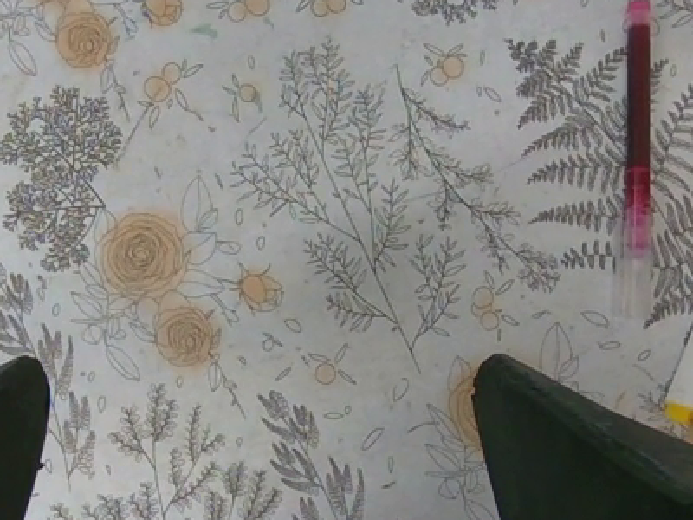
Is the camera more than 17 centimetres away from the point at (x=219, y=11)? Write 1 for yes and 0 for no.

1

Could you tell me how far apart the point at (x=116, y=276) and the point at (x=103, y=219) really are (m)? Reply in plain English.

From the point at (x=116, y=276) to the point at (x=103, y=219) it is 0.027 metres.

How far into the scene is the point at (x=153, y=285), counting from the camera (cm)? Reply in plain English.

Measured from the camera, the point at (x=153, y=285) is 33.3 centimetres away.

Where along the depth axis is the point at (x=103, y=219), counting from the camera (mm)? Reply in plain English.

The point at (x=103, y=219) lies at roughly 334 millimetres from the camera.

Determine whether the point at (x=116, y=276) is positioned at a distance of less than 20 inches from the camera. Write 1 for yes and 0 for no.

1

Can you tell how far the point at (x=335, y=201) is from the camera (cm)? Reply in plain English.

The point at (x=335, y=201) is at a depth of 34.1 centimetres.

